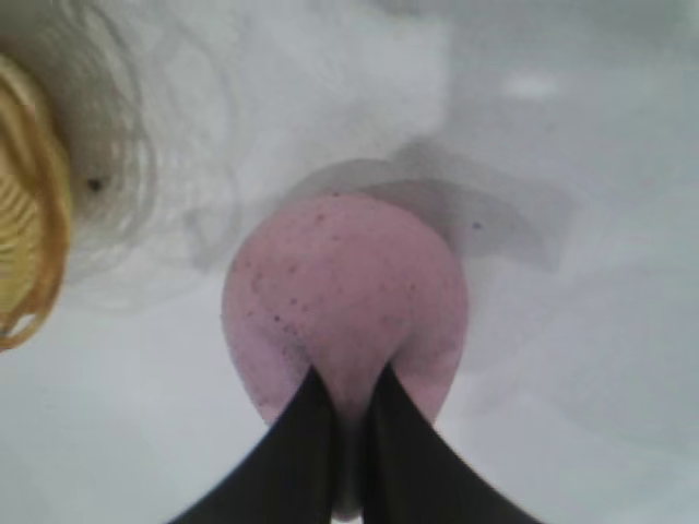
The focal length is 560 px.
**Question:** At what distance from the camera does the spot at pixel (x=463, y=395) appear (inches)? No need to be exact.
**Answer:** 7 inches

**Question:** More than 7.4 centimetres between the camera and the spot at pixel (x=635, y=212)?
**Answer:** yep

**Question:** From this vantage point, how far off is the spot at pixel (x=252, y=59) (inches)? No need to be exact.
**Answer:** 6 inches

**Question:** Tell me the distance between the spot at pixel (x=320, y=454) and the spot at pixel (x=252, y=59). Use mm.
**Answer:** 99 millimetres

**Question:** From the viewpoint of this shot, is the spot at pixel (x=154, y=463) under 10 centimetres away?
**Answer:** nope

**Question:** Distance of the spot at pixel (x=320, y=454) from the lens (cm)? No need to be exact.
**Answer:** 8 centimetres

